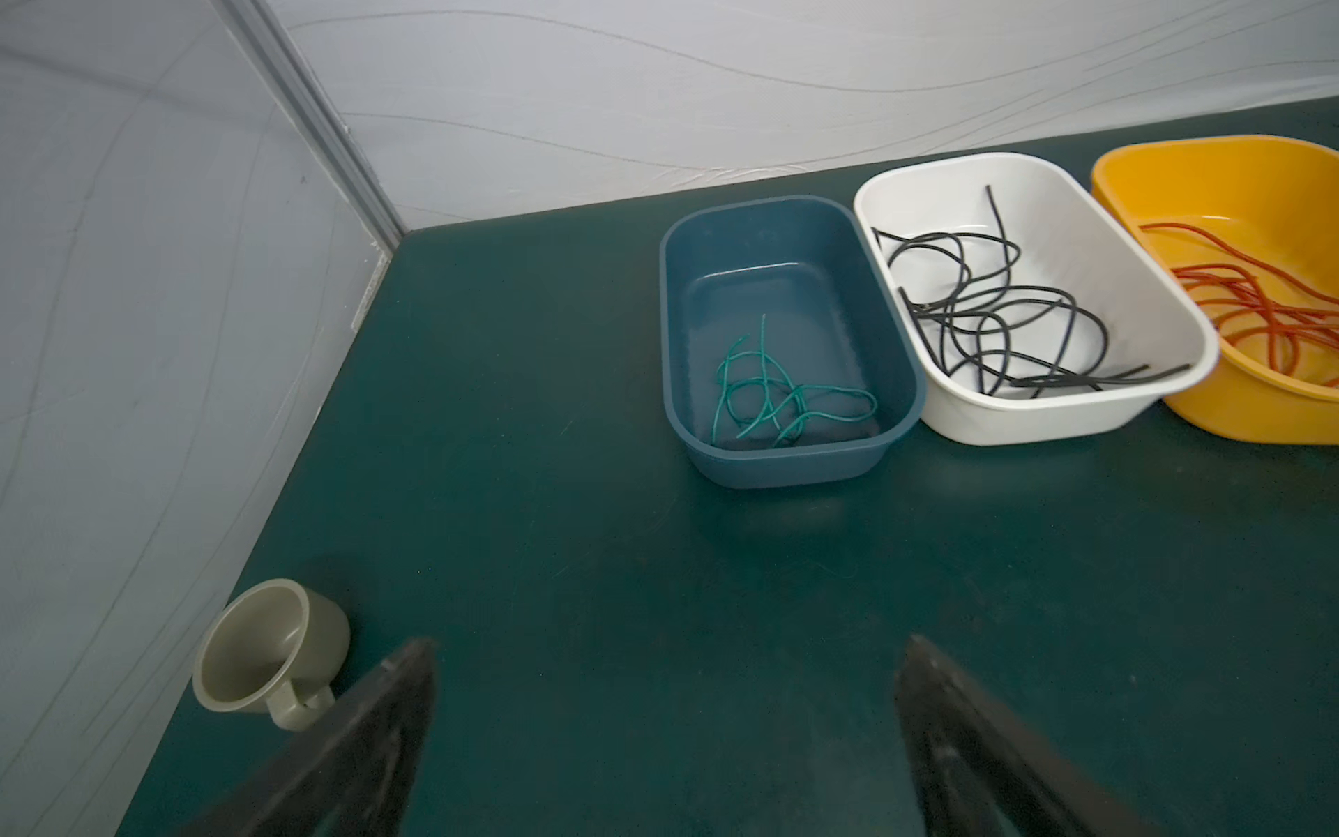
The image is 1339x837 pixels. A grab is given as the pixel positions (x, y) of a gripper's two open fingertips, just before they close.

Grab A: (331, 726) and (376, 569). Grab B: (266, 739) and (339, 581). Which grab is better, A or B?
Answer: B

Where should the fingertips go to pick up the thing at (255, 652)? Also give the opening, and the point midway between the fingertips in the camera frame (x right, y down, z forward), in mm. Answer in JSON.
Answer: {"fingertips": [[245, 739], [333, 578]], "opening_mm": 88, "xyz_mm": [-232, 147, 295]}

